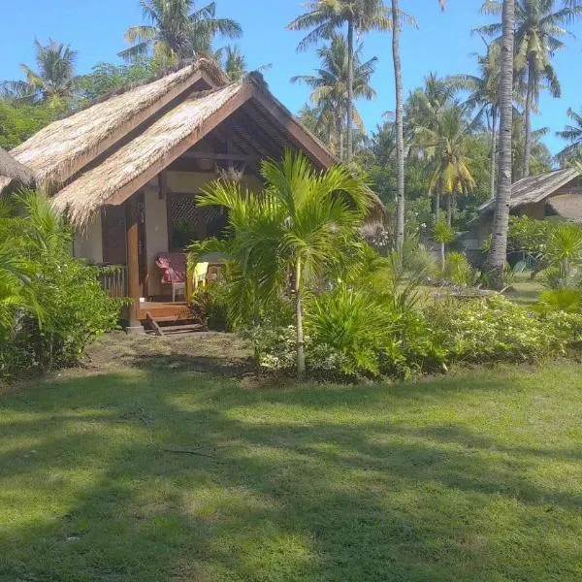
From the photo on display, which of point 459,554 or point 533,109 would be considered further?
point 533,109

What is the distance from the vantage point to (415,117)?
4819cm

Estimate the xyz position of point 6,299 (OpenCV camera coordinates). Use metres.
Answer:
(-2.78, 0.08, 6.68)

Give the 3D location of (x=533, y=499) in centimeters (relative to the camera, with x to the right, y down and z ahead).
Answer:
(149, 128, 420)

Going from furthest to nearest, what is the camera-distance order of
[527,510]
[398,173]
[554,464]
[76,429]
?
1. [398,173]
2. [76,429]
3. [554,464]
4. [527,510]

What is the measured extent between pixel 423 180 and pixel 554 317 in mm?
41509

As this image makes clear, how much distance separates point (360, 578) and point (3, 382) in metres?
5.33

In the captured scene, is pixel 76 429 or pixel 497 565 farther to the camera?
pixel 76 429

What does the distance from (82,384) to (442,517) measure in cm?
464

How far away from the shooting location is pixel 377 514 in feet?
13.0

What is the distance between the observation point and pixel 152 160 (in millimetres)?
9641

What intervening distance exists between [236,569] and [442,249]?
25.8 meters

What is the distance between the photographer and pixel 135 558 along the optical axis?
3.45 metres

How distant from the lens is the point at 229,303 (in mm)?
7898

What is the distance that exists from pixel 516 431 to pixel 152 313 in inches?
263

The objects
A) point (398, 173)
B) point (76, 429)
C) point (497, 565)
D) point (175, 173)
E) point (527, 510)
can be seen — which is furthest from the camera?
point (398, 173)

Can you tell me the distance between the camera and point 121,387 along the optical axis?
23.7ft

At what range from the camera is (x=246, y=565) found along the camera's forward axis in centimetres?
338

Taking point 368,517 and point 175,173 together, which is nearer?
point 368,517

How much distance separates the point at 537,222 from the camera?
79.2ft

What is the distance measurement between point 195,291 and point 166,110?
357cm

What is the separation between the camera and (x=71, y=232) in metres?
8.43

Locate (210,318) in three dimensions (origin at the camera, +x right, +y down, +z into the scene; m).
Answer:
(-1.29, 0.45, 11.05)
